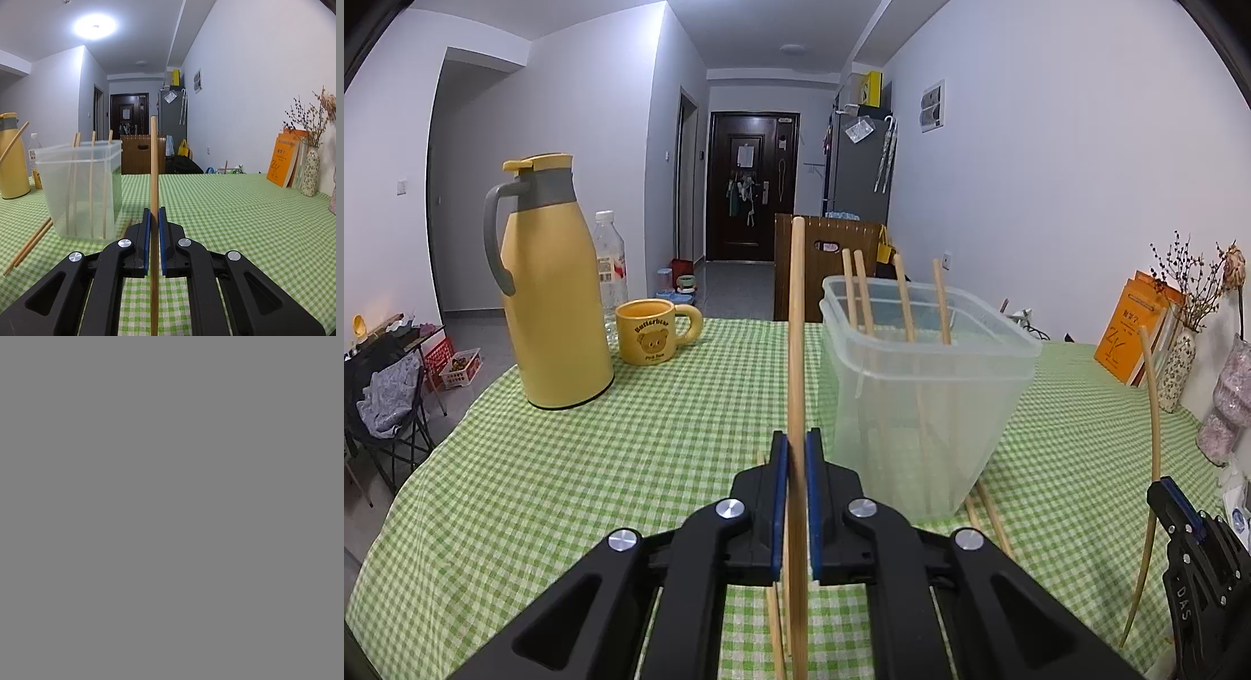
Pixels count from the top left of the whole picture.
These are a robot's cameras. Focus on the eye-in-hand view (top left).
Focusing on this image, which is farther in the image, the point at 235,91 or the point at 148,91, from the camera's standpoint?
the point at 148,91

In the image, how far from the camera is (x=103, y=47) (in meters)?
2.306

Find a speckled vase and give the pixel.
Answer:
[311, 172]

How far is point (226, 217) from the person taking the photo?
361 mm

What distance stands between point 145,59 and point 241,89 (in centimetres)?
302.5

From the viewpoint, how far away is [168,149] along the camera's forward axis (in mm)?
2744

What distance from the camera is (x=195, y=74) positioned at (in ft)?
7.394

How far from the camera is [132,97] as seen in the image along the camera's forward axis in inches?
175.27

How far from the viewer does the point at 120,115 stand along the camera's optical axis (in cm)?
453.4

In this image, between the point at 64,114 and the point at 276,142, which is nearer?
the point at 276,142

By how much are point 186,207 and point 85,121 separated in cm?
301.6

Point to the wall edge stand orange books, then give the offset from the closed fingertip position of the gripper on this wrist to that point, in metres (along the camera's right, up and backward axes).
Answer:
(285, 163), offset (0.531, 0.063, -0.436)

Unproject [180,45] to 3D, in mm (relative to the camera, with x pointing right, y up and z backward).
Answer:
(274, 2224, -2247)

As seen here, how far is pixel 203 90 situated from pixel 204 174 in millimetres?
1710

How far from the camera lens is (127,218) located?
351 mm

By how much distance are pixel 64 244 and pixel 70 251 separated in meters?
0.028

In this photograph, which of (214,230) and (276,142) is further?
(276,142)

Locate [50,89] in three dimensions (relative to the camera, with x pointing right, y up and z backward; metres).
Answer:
(-2.169, 1.523, -2.118)

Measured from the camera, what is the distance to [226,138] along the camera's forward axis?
1485mm
